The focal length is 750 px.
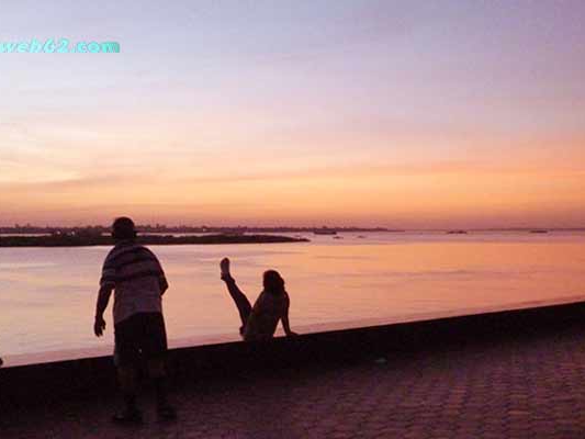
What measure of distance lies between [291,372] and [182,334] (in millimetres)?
16526

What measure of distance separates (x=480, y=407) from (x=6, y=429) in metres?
4.49

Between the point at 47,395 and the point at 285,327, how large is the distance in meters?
3.02

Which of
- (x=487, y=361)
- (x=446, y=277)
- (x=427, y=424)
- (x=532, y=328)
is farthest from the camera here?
(x=446, y=277)

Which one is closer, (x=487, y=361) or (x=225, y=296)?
(x=487, y=361)

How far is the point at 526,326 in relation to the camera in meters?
13.0

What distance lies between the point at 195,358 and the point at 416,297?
30.0 m

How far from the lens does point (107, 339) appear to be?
2526 centimetres

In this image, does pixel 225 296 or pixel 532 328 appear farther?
pixel 225 296

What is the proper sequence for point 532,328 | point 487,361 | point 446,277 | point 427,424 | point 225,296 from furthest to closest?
point 446,277 > point 225,296 > point 532,328 > point 487,361 > point 427,424

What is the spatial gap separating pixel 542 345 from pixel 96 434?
24.6 ft

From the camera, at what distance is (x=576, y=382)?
28.6 ft

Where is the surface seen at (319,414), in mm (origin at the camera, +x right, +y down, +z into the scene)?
(267, 1894, 7324)

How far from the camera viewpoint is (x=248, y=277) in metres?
56.4

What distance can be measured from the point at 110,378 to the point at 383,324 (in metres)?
4.15

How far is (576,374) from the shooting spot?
9201 millimetres

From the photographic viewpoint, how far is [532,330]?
513 inches

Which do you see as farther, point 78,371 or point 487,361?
point 487,361

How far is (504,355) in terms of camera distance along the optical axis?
1073 centimetres

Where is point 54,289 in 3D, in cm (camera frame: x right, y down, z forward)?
(-1417, 416, 4571)

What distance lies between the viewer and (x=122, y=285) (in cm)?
696

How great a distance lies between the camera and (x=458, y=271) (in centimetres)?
5941

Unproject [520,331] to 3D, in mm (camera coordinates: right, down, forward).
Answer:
(3926, 1937, 12795)
